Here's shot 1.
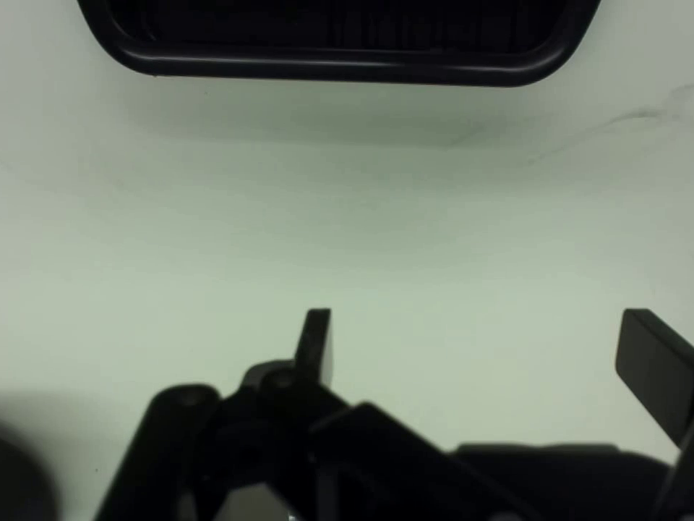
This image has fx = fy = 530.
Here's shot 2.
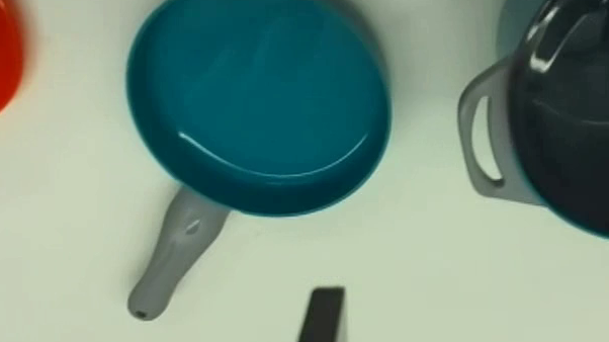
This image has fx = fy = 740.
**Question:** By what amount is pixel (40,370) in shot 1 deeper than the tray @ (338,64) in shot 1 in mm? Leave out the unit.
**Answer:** 73

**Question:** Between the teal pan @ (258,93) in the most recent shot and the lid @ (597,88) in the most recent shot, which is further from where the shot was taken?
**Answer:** teal pan

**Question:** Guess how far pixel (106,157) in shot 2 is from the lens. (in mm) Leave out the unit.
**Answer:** 384

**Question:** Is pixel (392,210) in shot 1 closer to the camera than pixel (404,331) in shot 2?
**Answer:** yep

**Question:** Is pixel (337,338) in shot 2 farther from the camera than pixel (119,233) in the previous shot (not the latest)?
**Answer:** nope

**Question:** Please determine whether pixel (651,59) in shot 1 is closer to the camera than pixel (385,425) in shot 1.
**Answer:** nope

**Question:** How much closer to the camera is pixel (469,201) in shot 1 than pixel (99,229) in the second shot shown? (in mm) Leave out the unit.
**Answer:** 122

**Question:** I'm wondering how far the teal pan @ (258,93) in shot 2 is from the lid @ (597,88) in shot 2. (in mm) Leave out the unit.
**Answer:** 168

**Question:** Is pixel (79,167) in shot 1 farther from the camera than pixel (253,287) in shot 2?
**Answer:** nope

